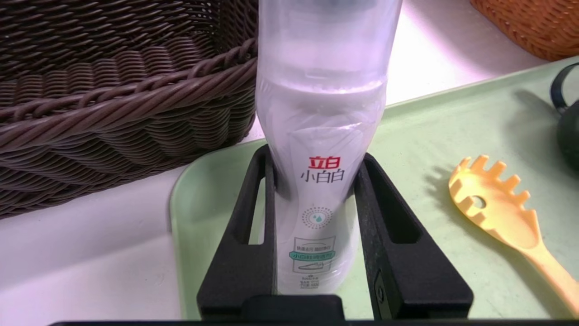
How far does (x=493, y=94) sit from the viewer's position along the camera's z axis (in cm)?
23.8

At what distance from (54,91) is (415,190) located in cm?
28.7

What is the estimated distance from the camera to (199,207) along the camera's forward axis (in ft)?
0.632

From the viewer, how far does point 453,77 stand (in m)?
0.254

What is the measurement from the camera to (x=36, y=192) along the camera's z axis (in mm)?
180

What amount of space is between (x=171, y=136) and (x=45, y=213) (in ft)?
0.391

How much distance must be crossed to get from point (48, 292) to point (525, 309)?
0.269m

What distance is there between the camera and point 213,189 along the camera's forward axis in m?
0.200

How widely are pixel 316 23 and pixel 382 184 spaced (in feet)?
0.244

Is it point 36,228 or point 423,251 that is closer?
point 423,251

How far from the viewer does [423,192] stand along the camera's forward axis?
194 mm

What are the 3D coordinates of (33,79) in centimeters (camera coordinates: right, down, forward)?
(-21.4, -7.1, 24.1)

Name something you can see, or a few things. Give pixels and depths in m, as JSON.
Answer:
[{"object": "white bottle", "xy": [324, 149], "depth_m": 0.126}]

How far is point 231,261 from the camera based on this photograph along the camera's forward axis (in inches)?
3.80

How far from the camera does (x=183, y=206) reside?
0.620ft

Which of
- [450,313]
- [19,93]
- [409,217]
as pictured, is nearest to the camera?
[450,313]

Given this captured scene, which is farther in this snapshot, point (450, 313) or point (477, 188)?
point (477, 188)

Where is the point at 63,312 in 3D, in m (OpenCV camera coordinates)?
(-0.128, 0.084, 0.164)
